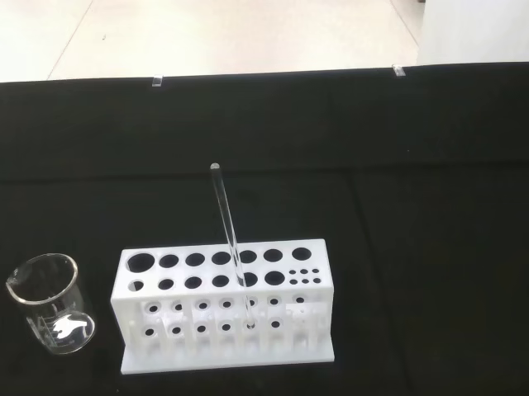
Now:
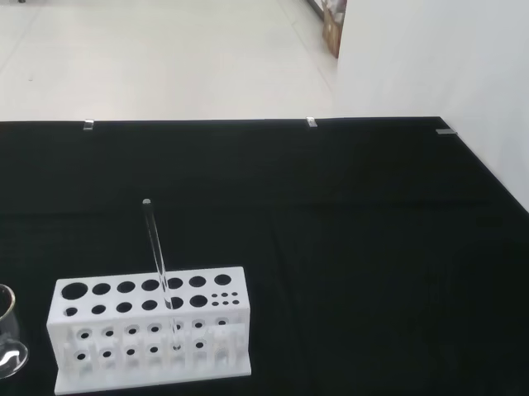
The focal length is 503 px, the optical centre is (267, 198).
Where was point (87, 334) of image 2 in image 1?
[155, 307]
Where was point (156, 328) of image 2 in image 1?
[228, 303]
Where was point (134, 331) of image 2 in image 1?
[204, 305]
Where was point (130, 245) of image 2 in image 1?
[200, 210]
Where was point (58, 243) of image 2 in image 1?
[126, 208]
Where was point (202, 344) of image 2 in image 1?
[278, 323]
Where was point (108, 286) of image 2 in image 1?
[176, 258]
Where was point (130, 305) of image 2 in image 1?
[199, 280]
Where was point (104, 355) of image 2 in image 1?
[173, 331]
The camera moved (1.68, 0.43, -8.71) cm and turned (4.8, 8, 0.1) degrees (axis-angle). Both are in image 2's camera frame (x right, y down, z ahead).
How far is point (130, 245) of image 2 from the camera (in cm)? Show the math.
Match in image 1: (200, 210)
Lens distortion: small
Without the rotation = (200, 210) rotated by (-4.8, -8, -0.1) degrees = (126, 254)
Parallax in y = 254 - 245 = 9 px, too small to triangulate
Estimated depth: about 80.3 cm
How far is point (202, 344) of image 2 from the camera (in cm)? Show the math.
Match in image 1: (278, 323)
Lens distortion: small
Without the rotation = (278, 323) rotated by (-4.8, -8, -0.1) degrees = (207, 370)
Parallax in y = 370 - 344 = 26 px
Pixels from centre = 370 - 198 = 172 px
Depth = (focal length * move down - pixels from centre * move ahead) / parallax = (503 * 0.43 - 172 * (-8.71)) / 26 = (216.29 - (-1498.12)) / 26 = 1714.41 / 26 = 65.9 cm
